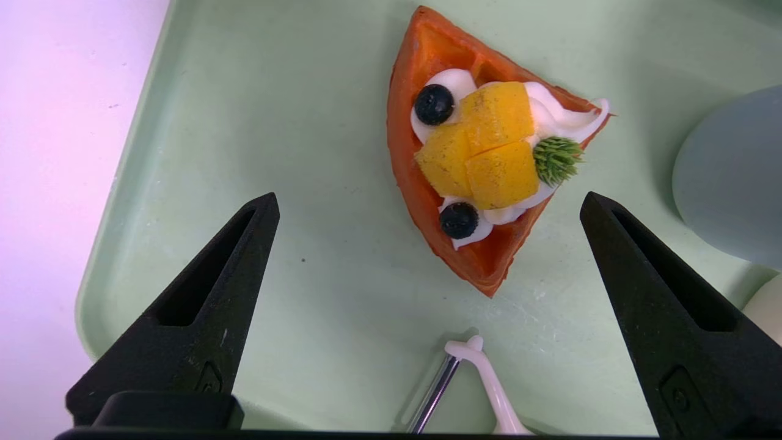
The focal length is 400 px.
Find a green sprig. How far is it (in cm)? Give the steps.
Pixel: (558, 151)
Edges: (536, 169), (579, 146)
Apparent size = √((579 - 536)² + (169 - 146)²) = 49 px
Real size ≈ 1.5 cm
Distance from the camera = focal length · real size / apparent size = 400 · 1.5 / 49 = 12.2 cm
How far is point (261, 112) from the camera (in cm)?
17.8
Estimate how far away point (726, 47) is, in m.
0.166
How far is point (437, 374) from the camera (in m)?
0.188
